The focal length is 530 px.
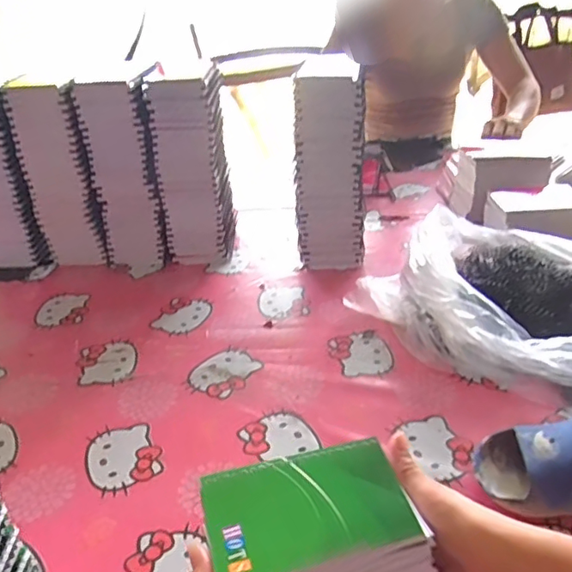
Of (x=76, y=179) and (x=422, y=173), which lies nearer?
(x=76, y=179)

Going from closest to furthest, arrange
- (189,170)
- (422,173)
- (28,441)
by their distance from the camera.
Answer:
(28,441), (189,170), (422,173)

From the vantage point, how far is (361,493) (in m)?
0.357

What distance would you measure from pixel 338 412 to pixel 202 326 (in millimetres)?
240

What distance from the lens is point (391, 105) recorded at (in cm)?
146.7

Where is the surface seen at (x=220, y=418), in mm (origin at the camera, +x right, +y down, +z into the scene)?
(-73, 147, 594)

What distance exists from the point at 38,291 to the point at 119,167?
0.753ft

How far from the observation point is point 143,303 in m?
0.787

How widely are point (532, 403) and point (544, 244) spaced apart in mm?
263

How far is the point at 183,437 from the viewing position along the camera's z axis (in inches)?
22.45

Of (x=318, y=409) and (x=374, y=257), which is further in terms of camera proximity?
(x=374, y=257)

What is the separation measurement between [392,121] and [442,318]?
992mm

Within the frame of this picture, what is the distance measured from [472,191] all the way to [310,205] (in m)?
0.312

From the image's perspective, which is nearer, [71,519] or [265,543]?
[265,543]

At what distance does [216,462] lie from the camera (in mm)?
542

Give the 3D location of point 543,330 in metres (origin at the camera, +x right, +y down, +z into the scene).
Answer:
(0.299, 0.051, 0.622)

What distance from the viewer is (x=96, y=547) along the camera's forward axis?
1.549 feet

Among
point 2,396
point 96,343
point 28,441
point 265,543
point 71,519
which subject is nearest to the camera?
point 265,543

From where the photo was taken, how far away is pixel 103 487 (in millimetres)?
525

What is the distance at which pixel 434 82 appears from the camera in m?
1.413

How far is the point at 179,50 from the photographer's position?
1.781 metres

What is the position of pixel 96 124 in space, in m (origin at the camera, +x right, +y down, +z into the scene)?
(-0.274, -0.233, 0.773)

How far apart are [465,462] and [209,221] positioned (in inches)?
20.35
